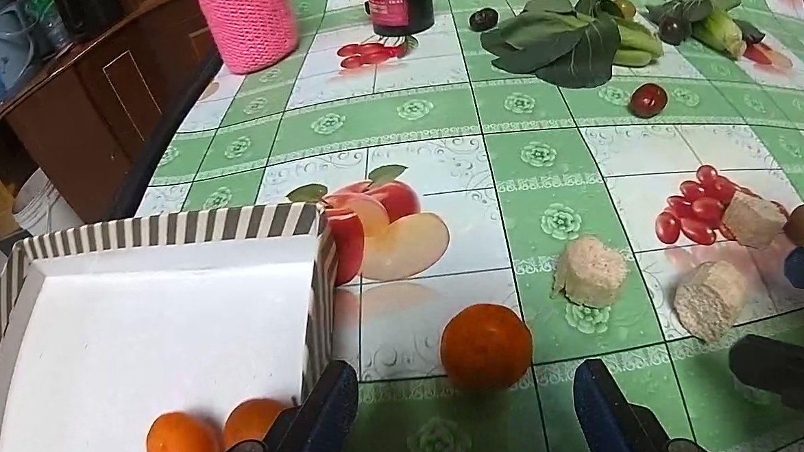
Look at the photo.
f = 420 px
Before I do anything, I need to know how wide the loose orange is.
approx. 32 millimeters
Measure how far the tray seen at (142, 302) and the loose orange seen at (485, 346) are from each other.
approx. 178 millimeters
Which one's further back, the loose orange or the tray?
the tray
